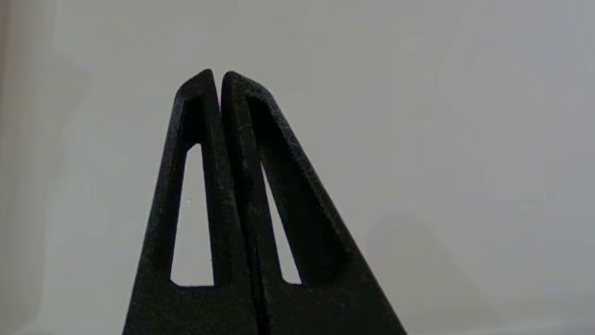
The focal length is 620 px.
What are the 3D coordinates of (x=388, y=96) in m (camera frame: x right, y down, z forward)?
(0.039, -0.031, 0.282)

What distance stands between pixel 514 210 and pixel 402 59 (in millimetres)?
82

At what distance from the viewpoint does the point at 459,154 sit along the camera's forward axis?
0.888ft

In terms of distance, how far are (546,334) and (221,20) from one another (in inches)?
7.28

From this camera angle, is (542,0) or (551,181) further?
(542,0)

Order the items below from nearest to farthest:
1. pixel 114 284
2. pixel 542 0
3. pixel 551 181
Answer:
pixel 114 284 < pixel 551 181 < pixel 542 0

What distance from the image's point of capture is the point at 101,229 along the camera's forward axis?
0.768 feet

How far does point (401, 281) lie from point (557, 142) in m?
0.095

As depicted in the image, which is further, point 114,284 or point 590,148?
point 590,148

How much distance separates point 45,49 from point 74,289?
12.0 centimetres

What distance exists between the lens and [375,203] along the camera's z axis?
0.836ft

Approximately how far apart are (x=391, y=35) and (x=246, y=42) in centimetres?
6.8

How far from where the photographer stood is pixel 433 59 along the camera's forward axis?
29.5 cm

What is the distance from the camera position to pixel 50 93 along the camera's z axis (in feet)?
0.864

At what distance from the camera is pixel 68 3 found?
291 mm

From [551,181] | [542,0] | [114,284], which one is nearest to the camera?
[114,284]

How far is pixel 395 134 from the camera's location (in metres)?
0.272

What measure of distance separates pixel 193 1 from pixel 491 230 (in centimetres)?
16.8

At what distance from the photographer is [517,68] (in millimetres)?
296

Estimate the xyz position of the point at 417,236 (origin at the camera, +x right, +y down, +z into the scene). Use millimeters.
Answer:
(44, 25, 250)

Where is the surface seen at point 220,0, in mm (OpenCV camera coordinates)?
(-38, -83, 301)

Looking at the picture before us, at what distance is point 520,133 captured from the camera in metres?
0.279

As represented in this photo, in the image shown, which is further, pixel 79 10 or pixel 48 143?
pixel 79 10
